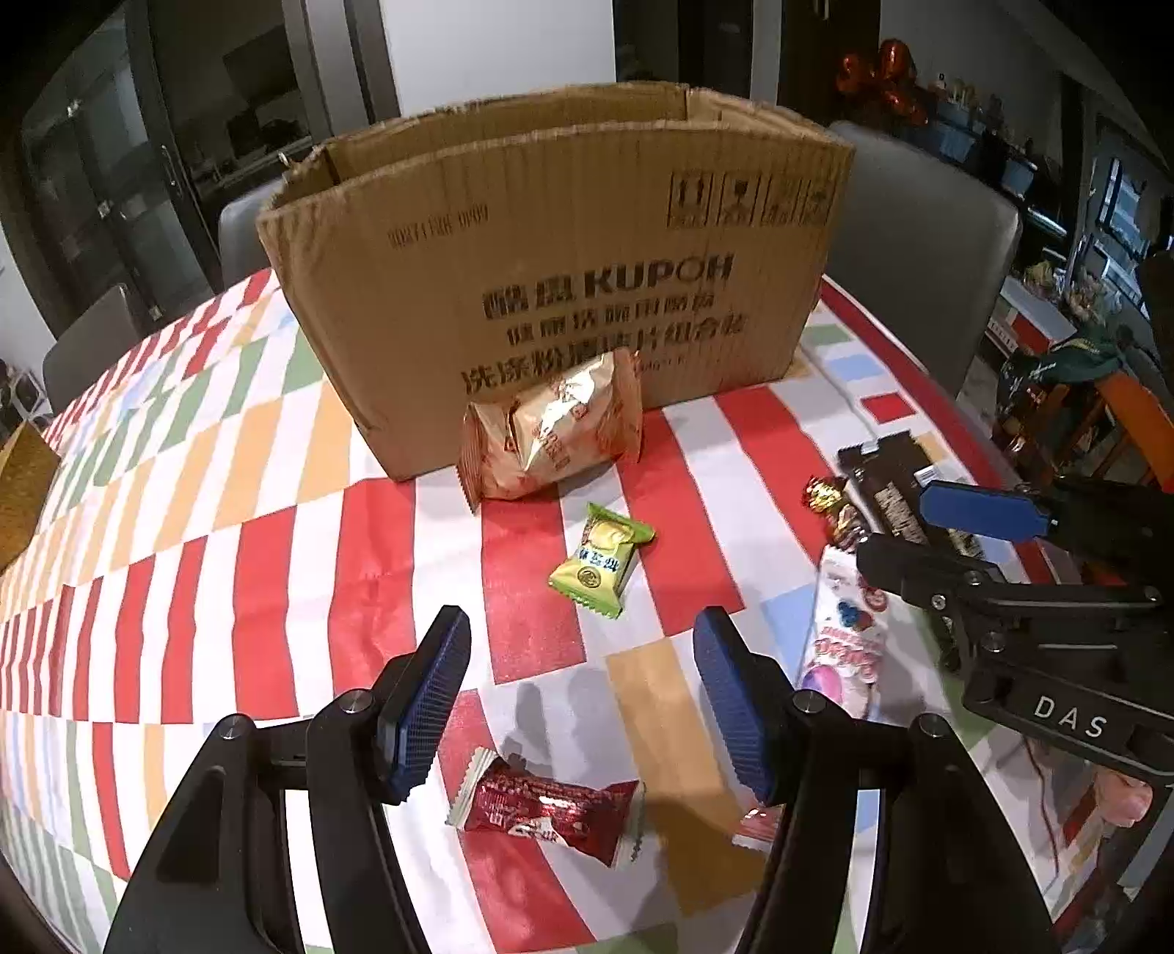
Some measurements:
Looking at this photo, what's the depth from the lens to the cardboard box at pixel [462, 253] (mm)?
I'd say 129mm.
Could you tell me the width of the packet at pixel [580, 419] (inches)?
Best guess: 1.5in.
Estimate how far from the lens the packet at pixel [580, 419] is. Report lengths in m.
Looks like 0.167m.
